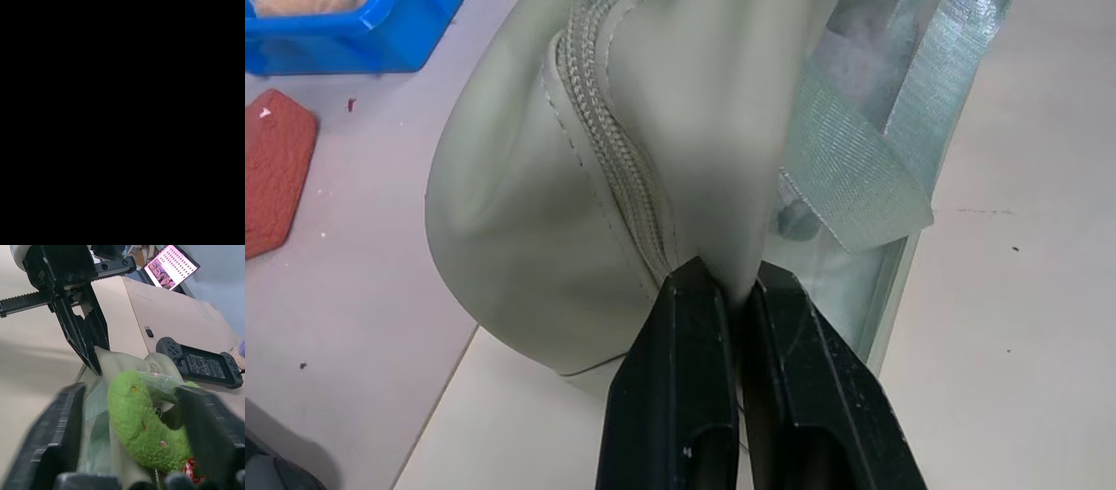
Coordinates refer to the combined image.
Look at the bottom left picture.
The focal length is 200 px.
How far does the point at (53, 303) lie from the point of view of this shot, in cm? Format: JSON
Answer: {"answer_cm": 15}
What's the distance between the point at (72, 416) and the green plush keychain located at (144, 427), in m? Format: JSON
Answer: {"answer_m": 0.03}
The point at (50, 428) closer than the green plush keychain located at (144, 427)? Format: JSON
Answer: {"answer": true}
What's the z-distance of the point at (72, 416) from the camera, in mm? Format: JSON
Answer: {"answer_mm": 75}
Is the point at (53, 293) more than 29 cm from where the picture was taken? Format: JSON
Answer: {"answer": false}
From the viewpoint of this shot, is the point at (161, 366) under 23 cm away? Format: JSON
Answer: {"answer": true}
